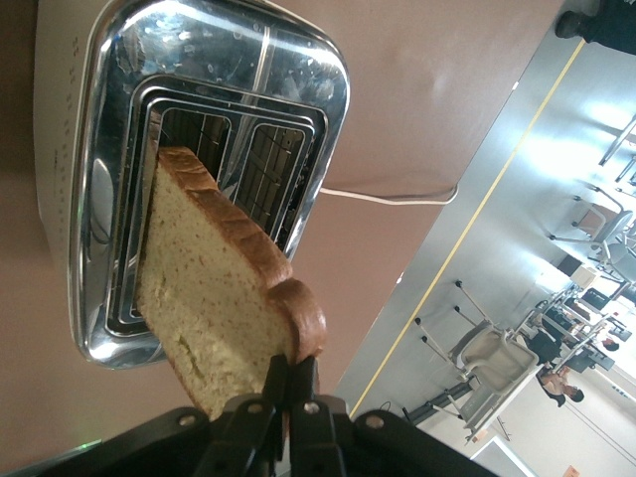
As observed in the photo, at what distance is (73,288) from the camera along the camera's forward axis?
21.9 centimetres

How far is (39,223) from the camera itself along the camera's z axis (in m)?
0.35

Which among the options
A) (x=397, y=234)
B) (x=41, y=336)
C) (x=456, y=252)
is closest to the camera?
(x=41, y=336)

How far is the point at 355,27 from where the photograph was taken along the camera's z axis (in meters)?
0.43

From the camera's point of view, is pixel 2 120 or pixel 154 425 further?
pixel 2 120

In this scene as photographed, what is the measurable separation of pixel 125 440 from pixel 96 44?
0.15 m

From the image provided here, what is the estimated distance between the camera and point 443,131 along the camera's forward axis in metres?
0.64

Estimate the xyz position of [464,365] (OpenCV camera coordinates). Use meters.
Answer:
(1.165, 1.013, 3.098)

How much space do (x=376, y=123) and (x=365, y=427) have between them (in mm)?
491

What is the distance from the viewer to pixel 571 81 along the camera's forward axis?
2.56m

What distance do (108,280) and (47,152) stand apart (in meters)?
0.11

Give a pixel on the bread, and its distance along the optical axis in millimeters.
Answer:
[214, 309], 182 millimeters

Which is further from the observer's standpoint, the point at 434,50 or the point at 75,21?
the point at 434,50

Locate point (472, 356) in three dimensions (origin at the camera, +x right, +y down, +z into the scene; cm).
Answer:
(123.3, 94.4, 310.7)

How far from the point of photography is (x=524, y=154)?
2768 mm

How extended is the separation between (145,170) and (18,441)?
51.2 cm

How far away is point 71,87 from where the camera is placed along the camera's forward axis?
0.613ft

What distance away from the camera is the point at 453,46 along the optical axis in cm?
54.1
